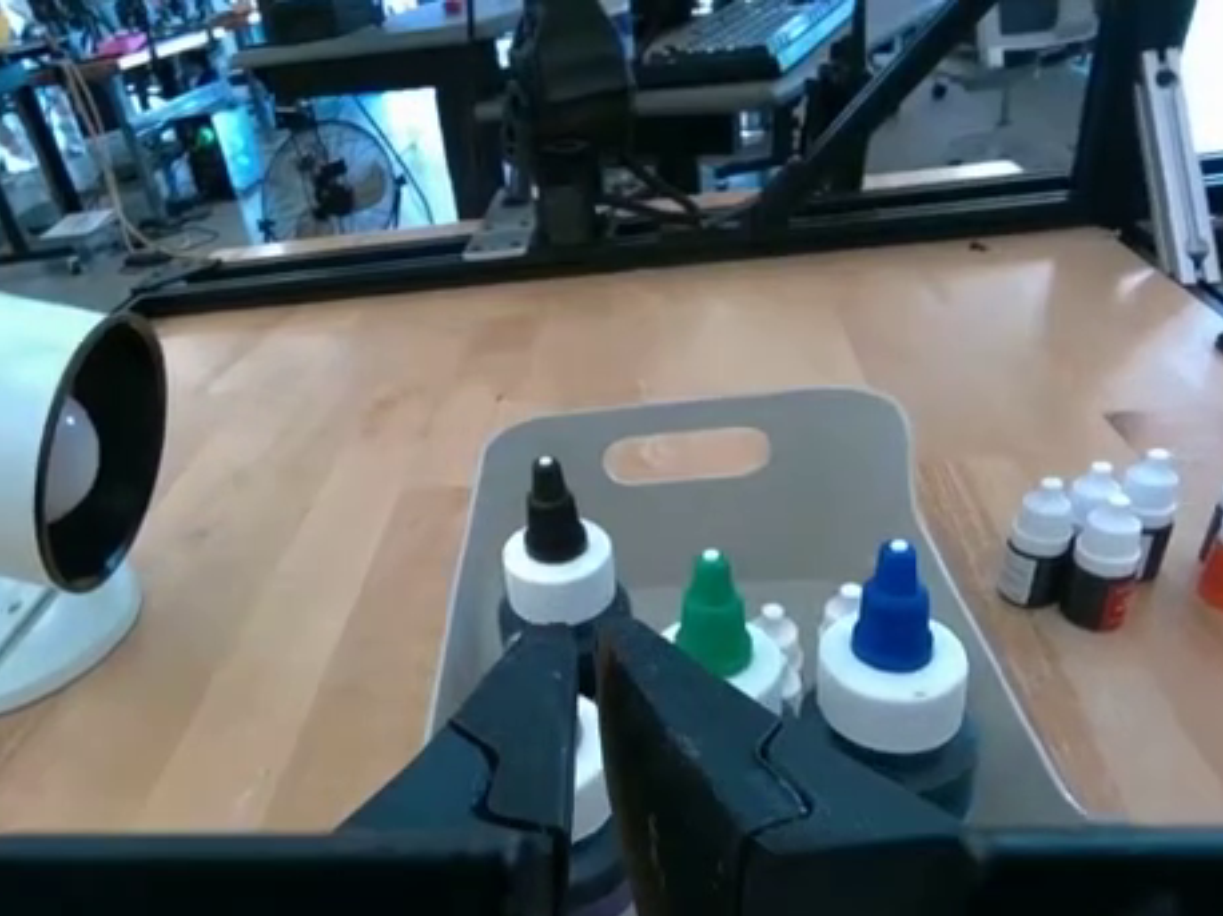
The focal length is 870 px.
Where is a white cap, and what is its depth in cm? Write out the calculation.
Pixel: (1042, 530)
Edge pixels: (1034, 553), (1062, 478)
Apparent span = sqrt((1062 - 1034)^2 + (553 - 478)^2) = 80 px
True span: about 2.7 cm
Distance from the camera = focal length * true span / apparent span = 870 * 2.7 / 80 = 29.4 cm
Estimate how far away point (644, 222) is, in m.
0.675
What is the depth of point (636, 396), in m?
0.484
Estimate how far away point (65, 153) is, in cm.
367.5
